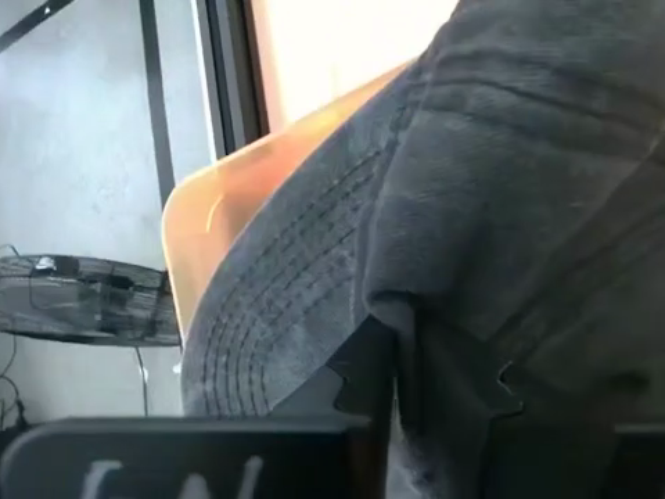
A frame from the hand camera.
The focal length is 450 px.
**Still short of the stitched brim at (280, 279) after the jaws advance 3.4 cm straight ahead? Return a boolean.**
False

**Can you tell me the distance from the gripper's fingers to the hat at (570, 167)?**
About 5.3 cm

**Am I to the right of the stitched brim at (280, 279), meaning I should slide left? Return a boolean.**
True

